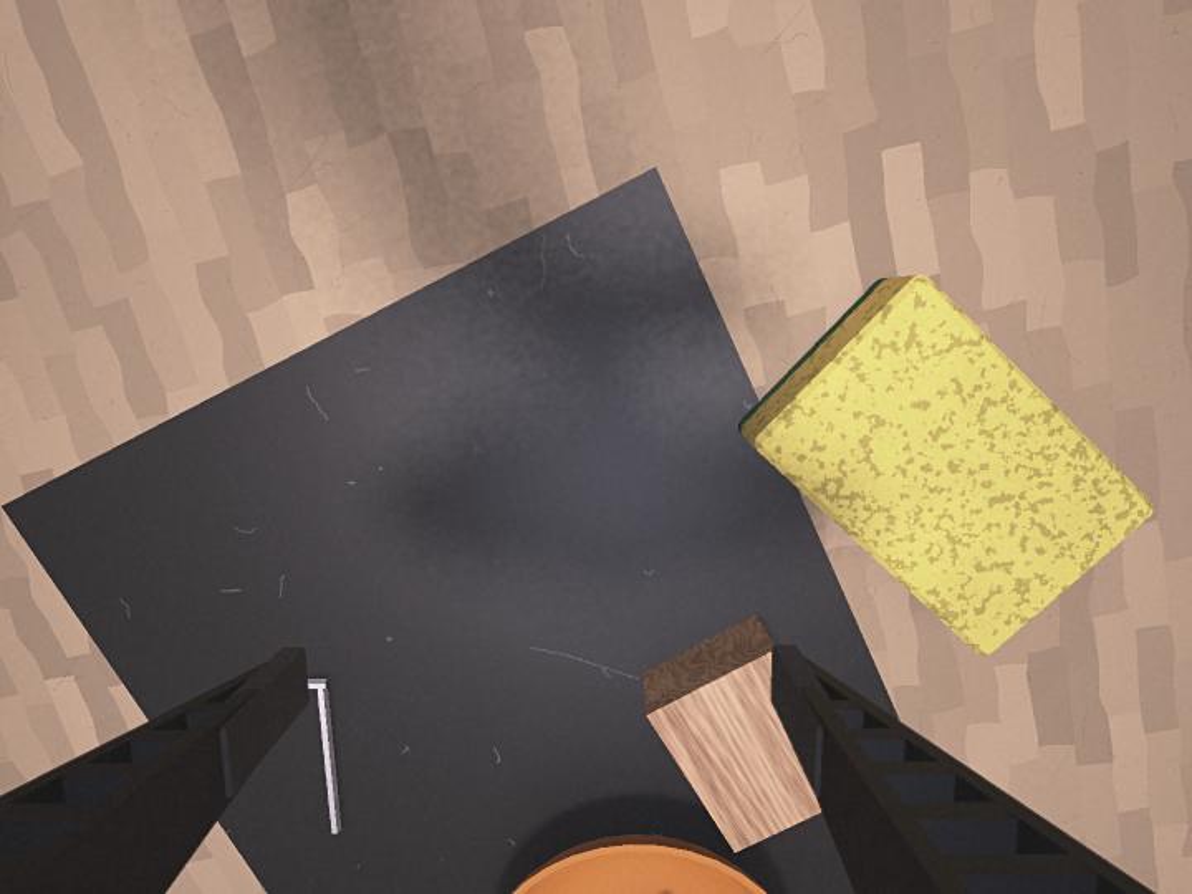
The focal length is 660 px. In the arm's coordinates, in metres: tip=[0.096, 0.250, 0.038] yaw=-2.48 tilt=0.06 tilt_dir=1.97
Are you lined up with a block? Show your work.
Block: pixel (730, 734)
Where the gripper would land: (574, 499)
Error right in the image ≈ 0.055 m
Error up in the image ≈ -0.079 m
Image right, in the arm's axes = (cos(yaw), sin(yaw)) = (cos(-2.48), sin(-2.48)) = (-0.789, -0.614)
Image up, in the arm's axes = (-sin(yaw), cos(yaw)) = (0.614, -0.789)
Move = error right × image right + error up × image up = 0.055 × (-0.789, -0.614) + (-0.079) × (0.614, -0.789) = (-0.092, 0.029) m
Target = tip + move = (0.096, 0.250) + (-0.092, 0.029) = (0.004, 0.279) m
Length of the move = √((-0.092)² + 0.029²) = 0.096 m
Lined up (within 0.02 m)? 0.096 ≥ 0.02, so no
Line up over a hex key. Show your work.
Hex key: pixel (328, 750)
Where the gripper would land: (574, 499)
Error right in the image ≈ -0.100 m
Error up in the image ≈ -0.103 m
Image right, in the arm's axes = (cos(yaw), sin(yaw)) = (cos(-2.48), sin(-2.48)) = (-0.789, -0.614)
Image up, in the arm's axes = (-sin(yaw), cos(yaw)) = (0.614, -0.789)
Move = error right × image right + error up × image up = -0.100 × (-0.789, -0.614) + (-0.103) × (0.614, -0.789) = (0.016, 0.143) m
Target = tip + move = (0.096, 0.250) + (0.016, 0.143) = (0.112, 0.393) m
Length of the move = √(0.016² + 0.143²) = 0.144 m
Lined up before the move (within 0.02 m)? 0.144 ≥ 0.02, so no
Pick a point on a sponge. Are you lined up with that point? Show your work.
Sponge: pixel (944, 461)
Where the gripper would land: (574, 499)
Error right in the image ≈ 0.118 m
Error up in the image ≈ 0.021 m
Image right, in the arm's axes = (cos(yaw), sin(yaw)) = (cos(-2.48), sin(-2.48)) = (-0.789, -0.614)
Image up, in the arm's axes = (-sin(yaw), cos(yaw)) = (0.614, -0.789)
Move = error right × image right + error up × image up = 0.118 × (-0.789, -0.614) + 0.021 × (0.614, -0.789) = (-0.080, -0.089) m
Target = tip + move = (0.096, 0.250) + (-0.080, -0.089) = (0.016, 0.161) m
Length of the move = √((-0.080)² + (-0.089)²) = 0.120 m
Lined up (within 0.02 m)? 0.120 ≥ 0.02, so no
